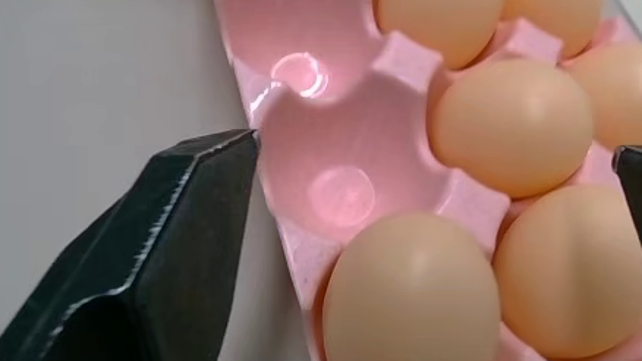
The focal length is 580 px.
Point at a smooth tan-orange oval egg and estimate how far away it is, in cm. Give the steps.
Position in the image: (412, 297)
Edges: (336, 267), (496, 346)
Apparent size = √((496 − 336)² + (346 − 267)²) = 178 px
Actual size ≈ 3.9 cm
Depth = focal length × actual size ÷ apparent size = 580 × 3.9 ÷ 178 = 12.7 cm
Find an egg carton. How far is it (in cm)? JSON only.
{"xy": [318, 118], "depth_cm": 16.1}
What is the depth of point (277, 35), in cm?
18.3
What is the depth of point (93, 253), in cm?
6.1
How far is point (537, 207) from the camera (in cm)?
14.7
